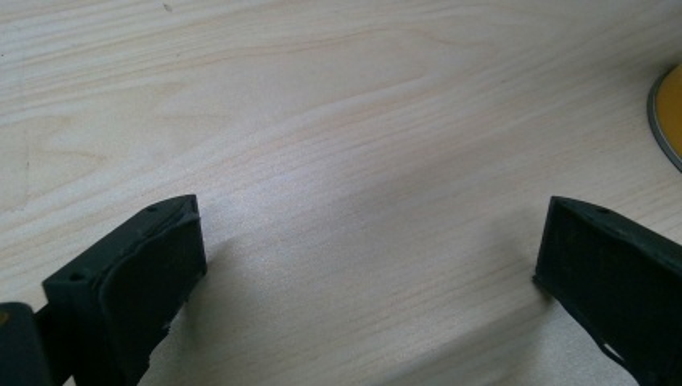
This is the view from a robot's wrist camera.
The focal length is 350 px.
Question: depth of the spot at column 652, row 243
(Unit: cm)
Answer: Looks like 6.1 cm.

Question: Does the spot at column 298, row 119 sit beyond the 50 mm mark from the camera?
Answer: Yes.

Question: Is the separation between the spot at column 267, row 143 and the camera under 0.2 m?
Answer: Yes.

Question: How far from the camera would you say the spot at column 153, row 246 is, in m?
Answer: Its depth is about 0.067 m.

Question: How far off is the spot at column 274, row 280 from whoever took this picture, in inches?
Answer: That's 3.9 in.

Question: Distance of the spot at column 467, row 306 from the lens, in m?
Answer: Close to 0.095 m.

